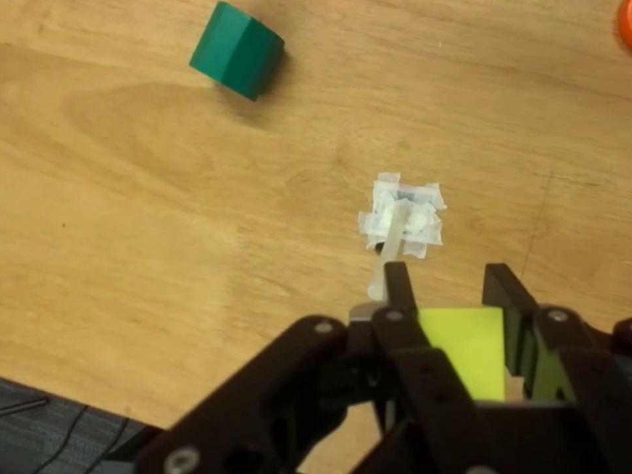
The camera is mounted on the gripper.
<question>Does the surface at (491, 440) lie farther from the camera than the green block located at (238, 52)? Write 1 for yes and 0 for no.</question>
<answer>0</answer>
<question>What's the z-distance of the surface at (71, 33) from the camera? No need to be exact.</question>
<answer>12 in</answer>
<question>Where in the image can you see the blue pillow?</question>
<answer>no blue pillow in this image</answer>
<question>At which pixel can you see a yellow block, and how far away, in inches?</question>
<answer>(471, 353), 6 in</answer>
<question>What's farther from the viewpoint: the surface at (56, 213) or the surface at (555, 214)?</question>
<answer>the surface at (56, 213)</answer>
